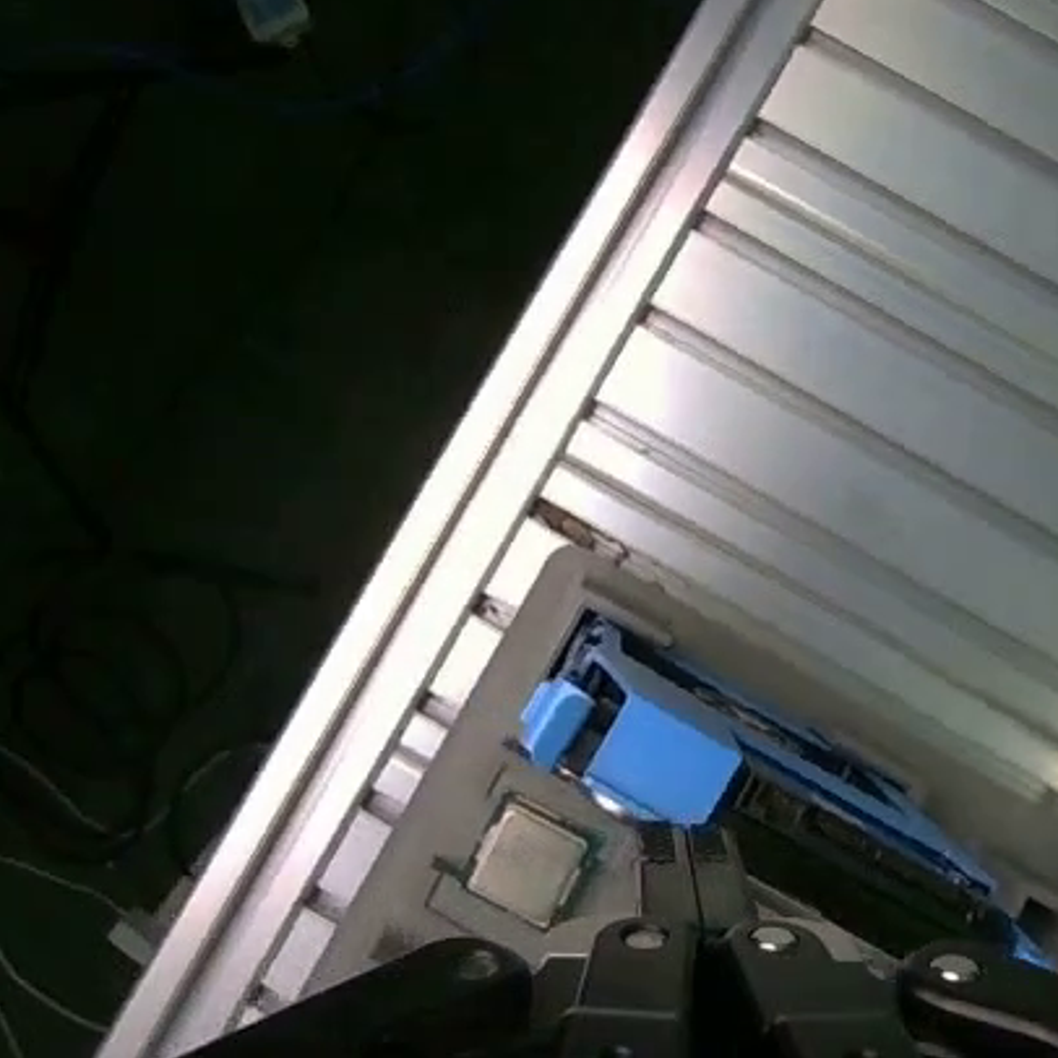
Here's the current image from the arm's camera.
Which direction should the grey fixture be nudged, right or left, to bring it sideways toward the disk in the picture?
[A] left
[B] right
[B] right
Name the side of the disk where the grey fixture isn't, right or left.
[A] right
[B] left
[A] right
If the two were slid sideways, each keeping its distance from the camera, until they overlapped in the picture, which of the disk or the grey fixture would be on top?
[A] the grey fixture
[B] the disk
[B] the disk
